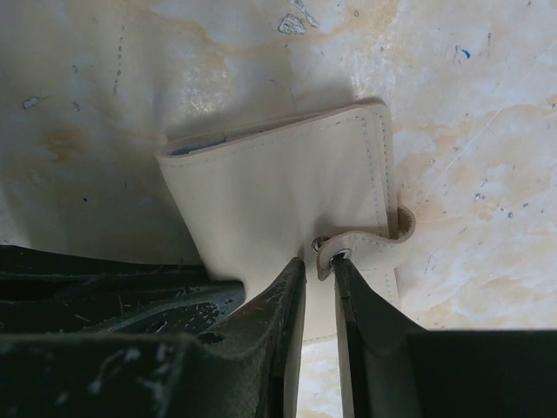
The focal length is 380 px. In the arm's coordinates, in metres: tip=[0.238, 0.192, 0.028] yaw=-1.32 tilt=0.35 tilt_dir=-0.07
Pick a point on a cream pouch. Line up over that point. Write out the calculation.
Cream pouch: pixel (280, 183)
Going straight down, the gripper lands at: (320, 261)
Error right in the picture ≈ -0.014 m
Error up in the picture ≈ 0.034 m
Picture right, in the arm's axes = (cos(yaw), sin(yaw)) = (cos(-1.32), sin(-1.32)) = (0.248, -0.969)
Picture up, in the arm's axes = (-sin(yaw), cos(yaw)) = (0.969, 0.248)
Move = error right · picture right + error up · picture up = -0.014 · (0.248, -0.969) + 0.034 · (0.969, 0.248) = (0.029, 0.022) m
New position = tip + move = (0.238, 0.192) + (0.029, 0.022) = (0.267, 0.214) m
Length of the move = √(0.029² + 0.022²) = 0.036 m
Lined up before moving (within 0.02 m)? 0.036 ≥ 0.02, so no
